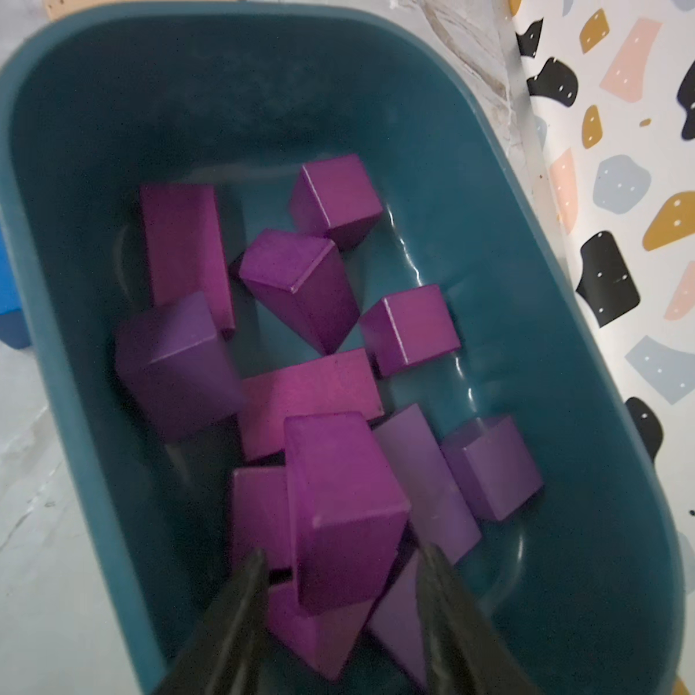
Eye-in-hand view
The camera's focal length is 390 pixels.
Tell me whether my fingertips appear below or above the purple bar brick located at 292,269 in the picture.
In the picture, the fingertips are below the purple bar brick located at 292,269.

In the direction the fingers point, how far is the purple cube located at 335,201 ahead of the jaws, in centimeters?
Around 10.9 centimeters forward.

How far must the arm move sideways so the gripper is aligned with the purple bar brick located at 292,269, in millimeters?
Close to 22 millimeters to the left.

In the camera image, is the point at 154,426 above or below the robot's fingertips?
The point at 154,426 appears above the robot's fingertips in the camera image.

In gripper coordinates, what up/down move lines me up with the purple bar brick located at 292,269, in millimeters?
It's 44 millimeters up in the gripper's frame.

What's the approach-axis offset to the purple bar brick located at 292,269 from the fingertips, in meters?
Estimated 0.086 meters.

